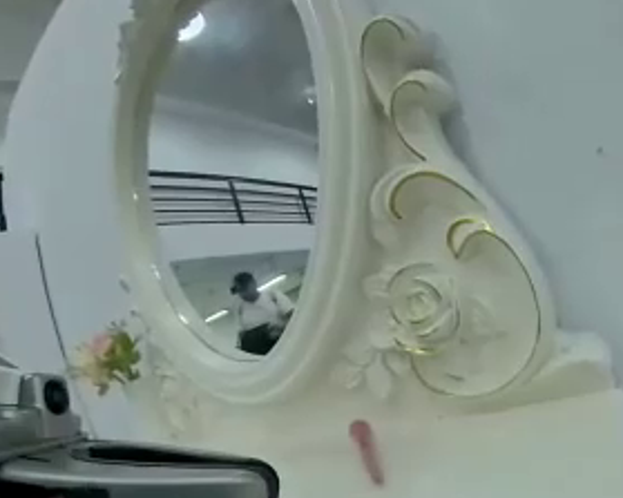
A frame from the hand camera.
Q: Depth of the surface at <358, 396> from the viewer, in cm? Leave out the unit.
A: 29.9
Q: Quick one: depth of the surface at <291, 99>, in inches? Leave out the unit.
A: 15.8
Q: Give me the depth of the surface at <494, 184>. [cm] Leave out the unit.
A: 24.5
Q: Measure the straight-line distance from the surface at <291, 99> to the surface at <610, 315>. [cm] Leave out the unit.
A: 38.8
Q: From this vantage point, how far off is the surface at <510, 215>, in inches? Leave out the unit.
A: 9.2
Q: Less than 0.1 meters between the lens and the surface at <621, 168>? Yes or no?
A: no
